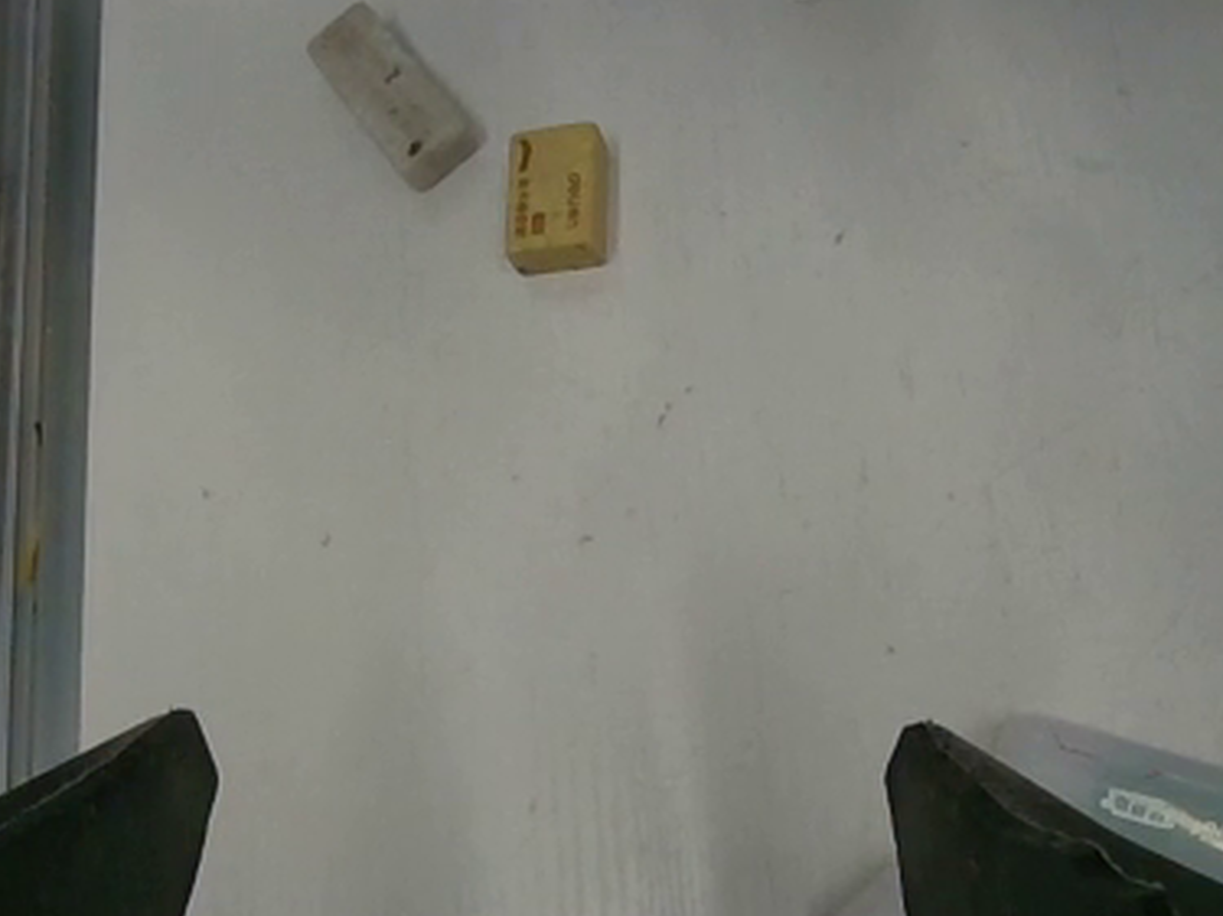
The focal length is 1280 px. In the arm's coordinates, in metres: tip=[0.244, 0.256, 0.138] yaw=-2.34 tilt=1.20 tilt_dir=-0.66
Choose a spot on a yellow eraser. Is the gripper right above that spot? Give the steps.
Yellow eraser: at (559, 161)
Going straight down, the gripper lands at: (724, 864)
Error right in the image ~ -0.033 m
Error up in the image ~ 0.164 m
Image right, in the arm's axes = (cos(yaw), sin(yaw)) = (cos(-2.34), sin(-2.34)) = (-0.696, -0.718)
Image up, in the arm's axes = (-sin(yaw), cos(yaw)) = (0.718, -0.696)
Move = error right * image right + error up * image up = -0.033 * (-0.696, -0.718) + 0.164 * (0.718, -0.696) = (0.141, -0.090) m
New position = tip + move = (0.244, 0.256) + (0.141, -0.090) = (0.385, 0.166) m
Distance to move = sqrt(0.141**2 + (-0.090)**2) = 0.167 m
Lined up (within 0.02 m)? 0.167 >= 0.02, so no
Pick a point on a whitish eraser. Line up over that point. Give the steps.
Whitish eraser: at (373, 70)
Going straight down, the gripper lands at: (724, 864)
Error right in the image ~ -0.086 m
Error up in the image ~ 0.204 m
Image right, in the arm's axes = (cos(yaw), sin(yaw)) = (cos(-2.34), sin(-2.34)) = (-0.696, -0.718)
Image up, in the arm's axes = (-sin(yaw), cos(yaw)) = (0.718, -0.696)
Move = error right * image right + error up * image up = -0.086 * (-0.696, -0.718) + 0.204 * (0.718, -0.696) = (0.206, -0.080) m
New position = tip + move = (0.244, 0.256) + (0.206, -0.080) = (0.450, 0.176) m
Distance to move = sqrt(0.206**2 + (-0.080)**2) = 0.221 m
Lined up to begin with (within 0.02 m)? 0.221 >= 0.02, so no
